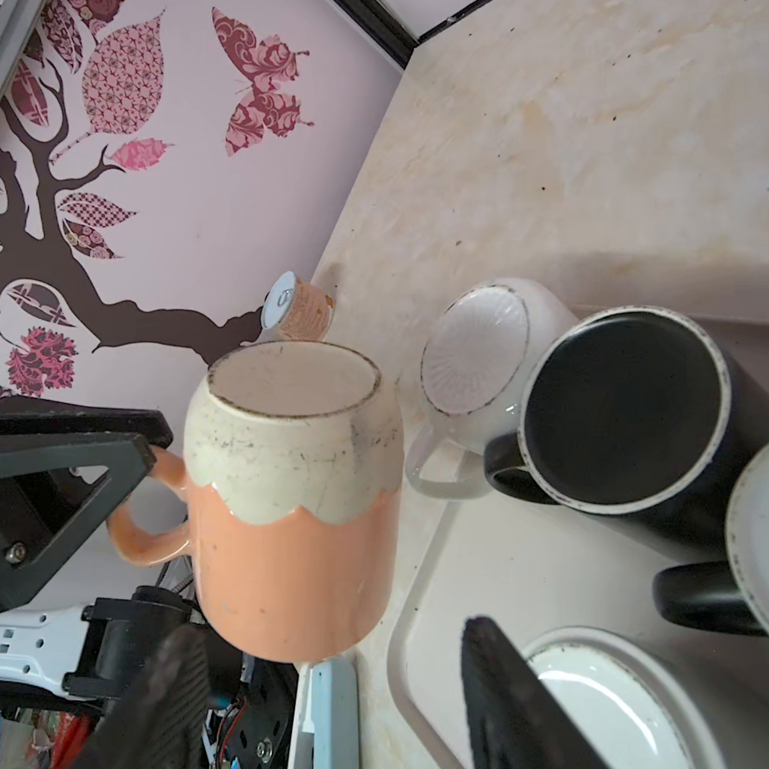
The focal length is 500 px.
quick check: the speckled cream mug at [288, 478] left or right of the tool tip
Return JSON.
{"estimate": "left"}
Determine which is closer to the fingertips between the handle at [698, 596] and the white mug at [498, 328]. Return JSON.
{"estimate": "handle"}
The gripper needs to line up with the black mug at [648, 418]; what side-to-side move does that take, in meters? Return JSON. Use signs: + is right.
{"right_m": 0.117}
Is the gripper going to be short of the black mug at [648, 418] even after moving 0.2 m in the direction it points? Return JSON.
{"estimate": false}
